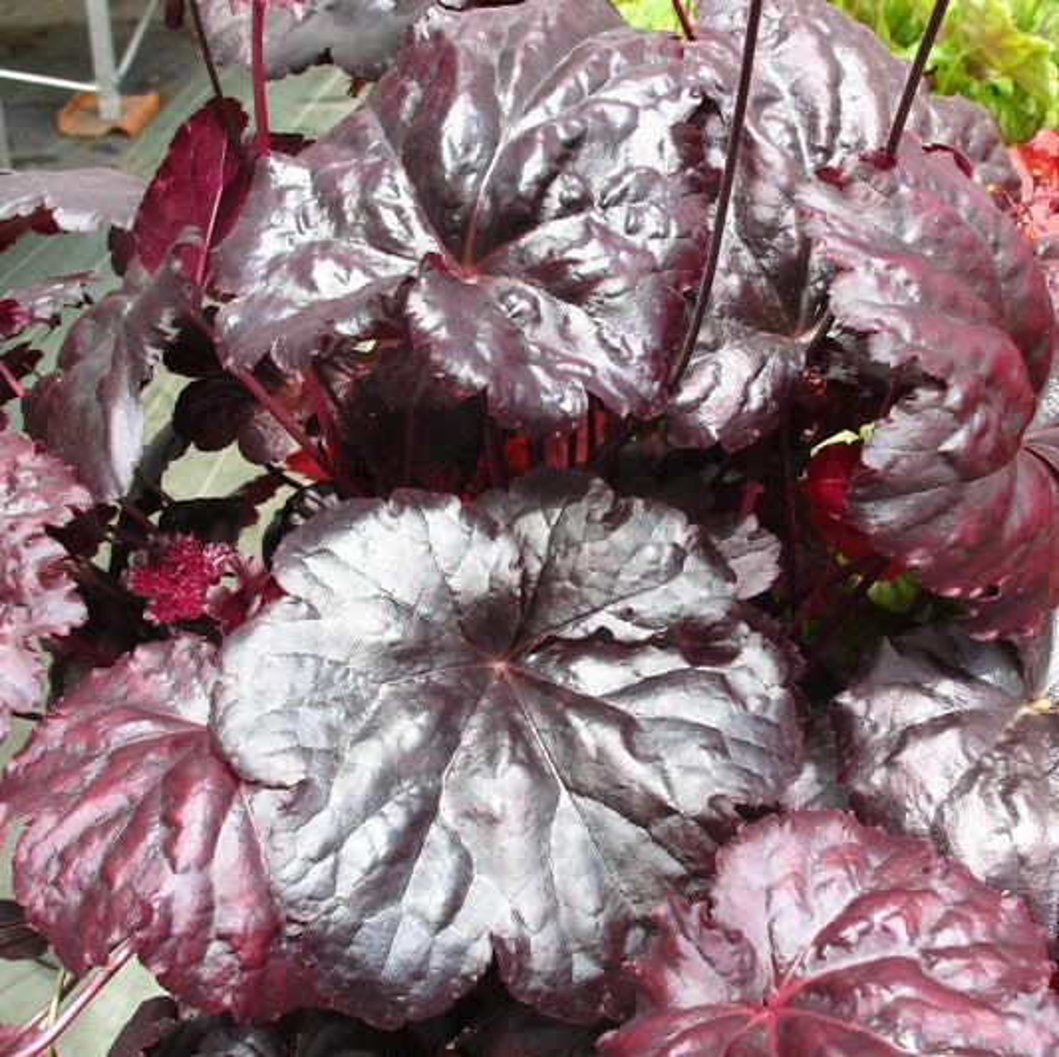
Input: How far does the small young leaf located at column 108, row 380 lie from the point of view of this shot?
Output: approx. 15.9 inches
